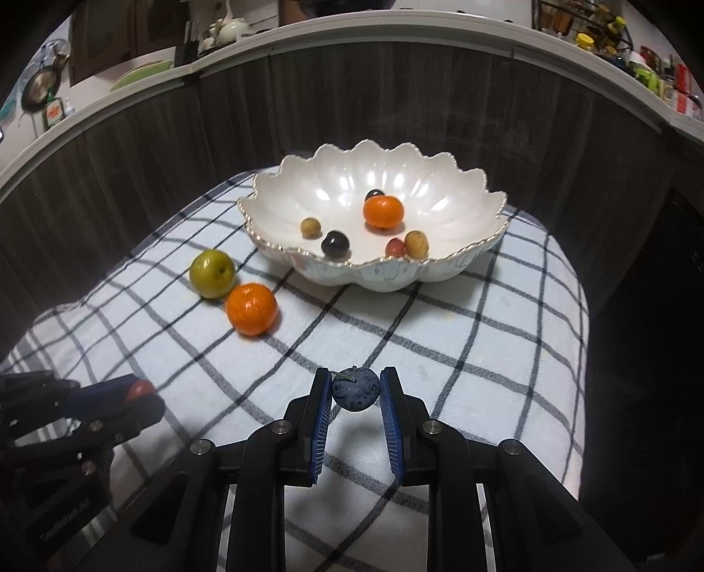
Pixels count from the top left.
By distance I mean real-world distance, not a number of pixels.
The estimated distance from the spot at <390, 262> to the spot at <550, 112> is 0.510 m.
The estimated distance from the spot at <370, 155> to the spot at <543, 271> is 0.285 m.
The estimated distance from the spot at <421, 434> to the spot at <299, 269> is 0.162 m.
